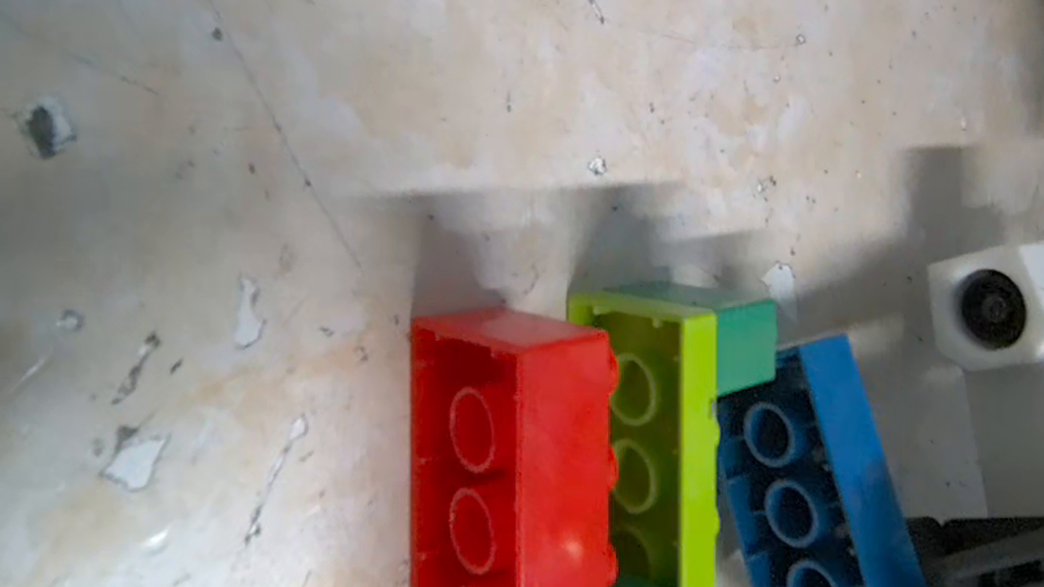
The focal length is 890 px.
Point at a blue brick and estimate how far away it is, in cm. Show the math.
Pixel: (804, 471)
Endpoints: (742, 549), (896, 500)
Size in pixels = sqrt((896 - 742)^2 + (549 - 500)^2) = 162 px
Real size ≈ 3.7 cm
Distance = focal length * real size / size in pixels = 890 * 3.7 / 162 = 20.3 cm
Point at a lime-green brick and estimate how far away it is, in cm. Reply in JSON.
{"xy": [663, 514], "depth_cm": 16.5}
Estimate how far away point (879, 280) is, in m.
0.269
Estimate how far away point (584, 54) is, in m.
0.186
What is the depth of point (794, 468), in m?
0.193
